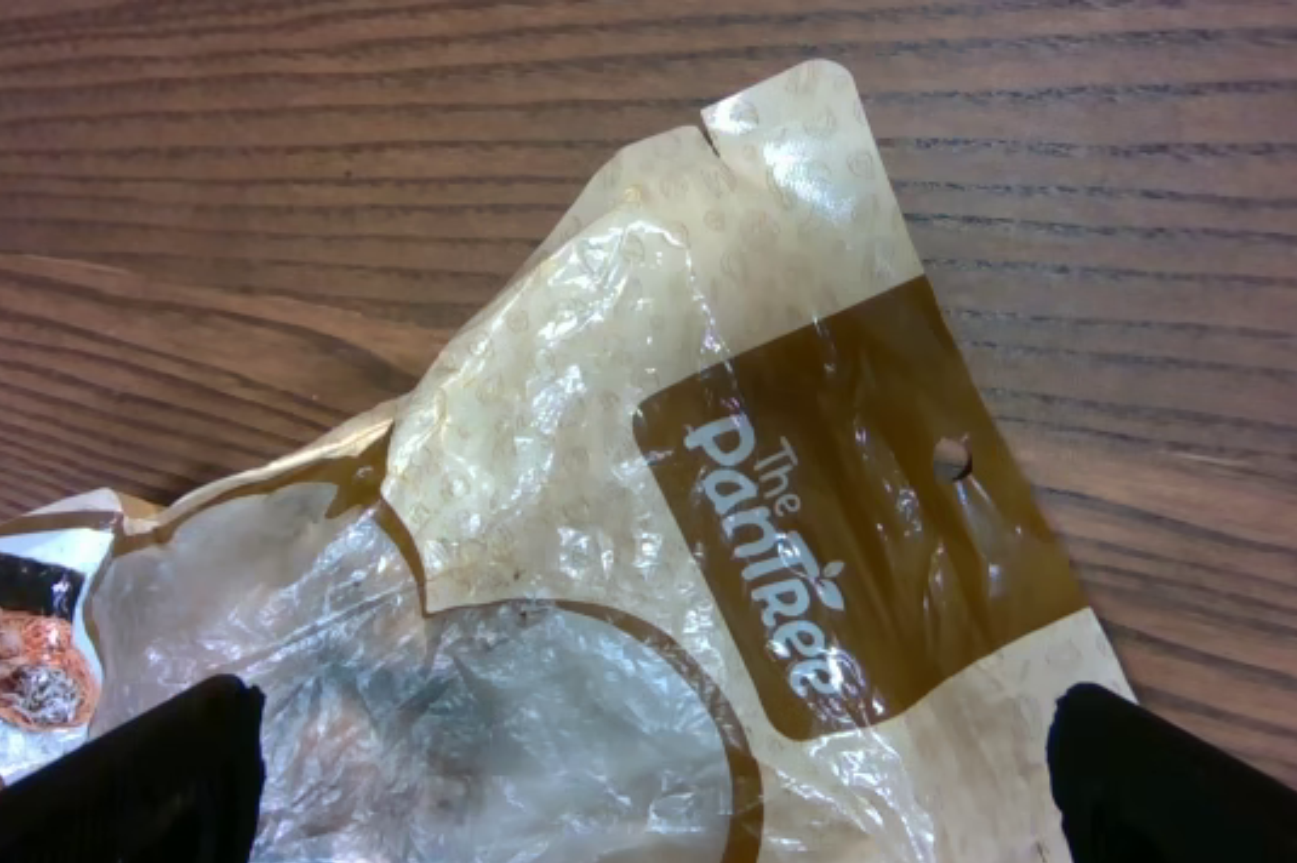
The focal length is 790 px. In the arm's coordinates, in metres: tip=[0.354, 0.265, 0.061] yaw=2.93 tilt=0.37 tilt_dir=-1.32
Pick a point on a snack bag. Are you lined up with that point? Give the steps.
Snack bag: pixel (646, 609)
Going straight down, the gripper lands at: (727, 586)
Offset right in the image ~ -0.015 m
Offset up in the image ~ -0.005 m
Image right, in the arm's axes = (cos(yaw), sin(yaw)) = (cos(2.93), sin(2.93)) = (-0.978, 0.210)
Image up, in the arm's axes = (-sin(yaw), cos(yaw)) = (-0.210, -0.978)
Move = offset right * image right + offset up * image up = -0.015 * (-0.978, 0.210) + (-0.005) * (-0.210, -0.978) = (0.016, 0.002) m
Goal = tip + move = (0.354, 0.265) + (0.016, 0.002) = (0.370, 0.267) m
Distance to move = sqrt(0.016**2 + 0.002**2) = 0.016 m
Lined up (within 0.02 m)? 0.016 < 0.02, so yes
